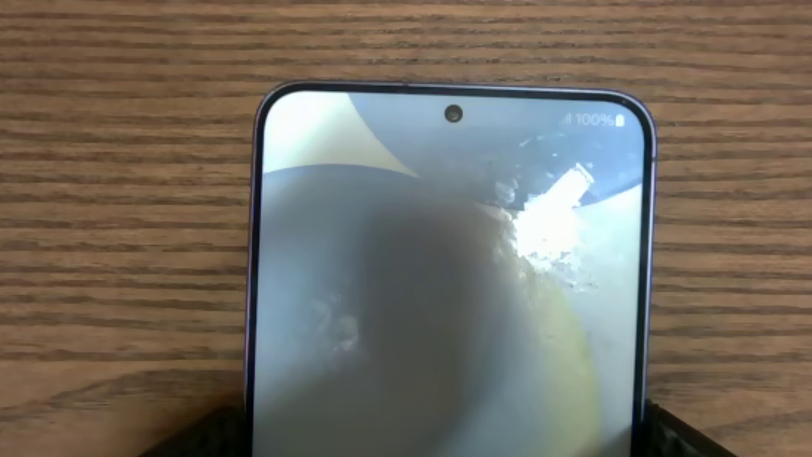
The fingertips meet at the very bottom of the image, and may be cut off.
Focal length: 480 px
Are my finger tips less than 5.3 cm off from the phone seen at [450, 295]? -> yes
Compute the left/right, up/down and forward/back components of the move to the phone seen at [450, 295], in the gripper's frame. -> right: 0.5 cm; up: 2.8 cm; forward: 0.6 cm
